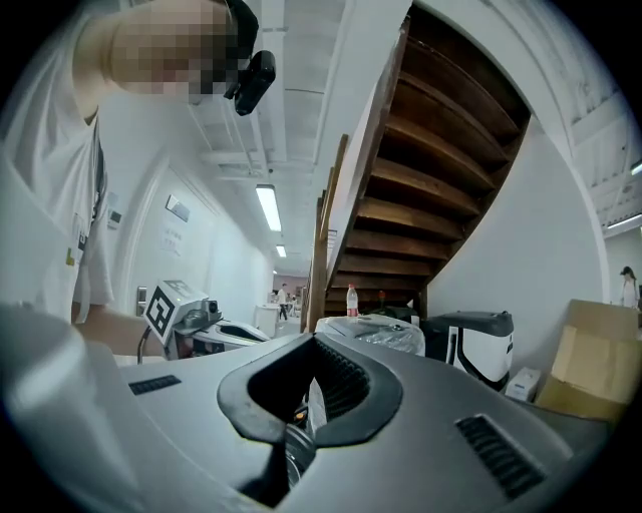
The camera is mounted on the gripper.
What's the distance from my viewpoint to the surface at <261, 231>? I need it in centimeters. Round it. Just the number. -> 346
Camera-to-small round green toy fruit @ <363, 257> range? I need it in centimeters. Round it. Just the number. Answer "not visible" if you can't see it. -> not visible
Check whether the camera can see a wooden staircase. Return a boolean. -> True
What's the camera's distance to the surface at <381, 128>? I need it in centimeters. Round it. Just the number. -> 59
